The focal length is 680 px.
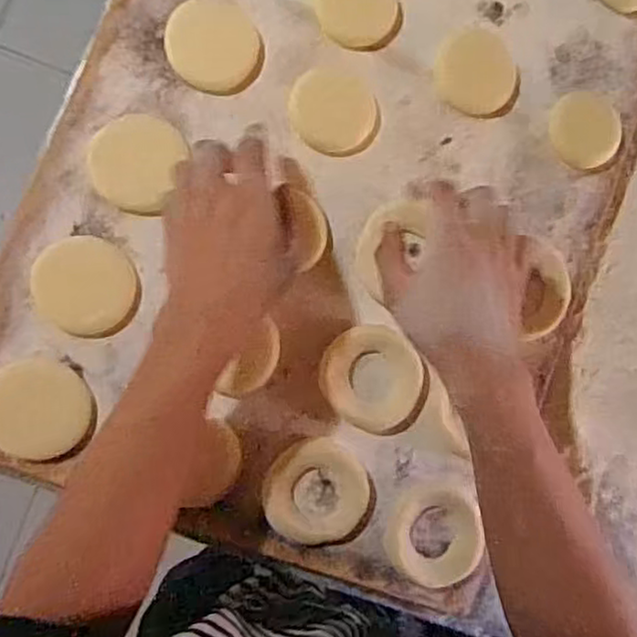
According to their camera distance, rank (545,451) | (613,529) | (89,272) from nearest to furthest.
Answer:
(545,451)
(89,272)
(613,529)

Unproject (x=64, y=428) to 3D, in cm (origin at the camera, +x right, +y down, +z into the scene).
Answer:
(-18.4, 8.0, 50.8)

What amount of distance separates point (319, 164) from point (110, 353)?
0.216 m

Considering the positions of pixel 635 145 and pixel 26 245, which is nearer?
pixel 26 245

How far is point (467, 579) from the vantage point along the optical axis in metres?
0.538

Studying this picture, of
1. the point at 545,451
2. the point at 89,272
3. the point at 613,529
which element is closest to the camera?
the point at 545,451

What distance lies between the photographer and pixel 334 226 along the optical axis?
540 millimetres

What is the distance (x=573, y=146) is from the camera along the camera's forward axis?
563 millimetres

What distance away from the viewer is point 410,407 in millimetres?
529

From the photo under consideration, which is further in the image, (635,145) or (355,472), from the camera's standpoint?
(635,145)

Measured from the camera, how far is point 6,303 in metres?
0.520

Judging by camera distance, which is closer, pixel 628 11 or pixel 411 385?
pixel 411 385

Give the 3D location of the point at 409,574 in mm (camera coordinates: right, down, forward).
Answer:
(71, 200, 521)

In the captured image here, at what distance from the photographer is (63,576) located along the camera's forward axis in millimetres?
401

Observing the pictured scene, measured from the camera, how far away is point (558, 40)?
0.568 metres

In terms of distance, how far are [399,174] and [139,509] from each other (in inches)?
12.49

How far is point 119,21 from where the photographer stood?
1.753 ft

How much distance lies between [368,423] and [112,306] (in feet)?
0.699

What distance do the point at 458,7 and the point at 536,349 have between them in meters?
0.286

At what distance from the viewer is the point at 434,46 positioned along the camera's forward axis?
55.4 centimetres

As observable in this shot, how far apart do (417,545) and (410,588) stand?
3.6cm

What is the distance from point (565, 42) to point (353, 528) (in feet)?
1.436

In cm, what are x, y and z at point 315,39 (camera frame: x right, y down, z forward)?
(-0.1, -22.0, 54.8)
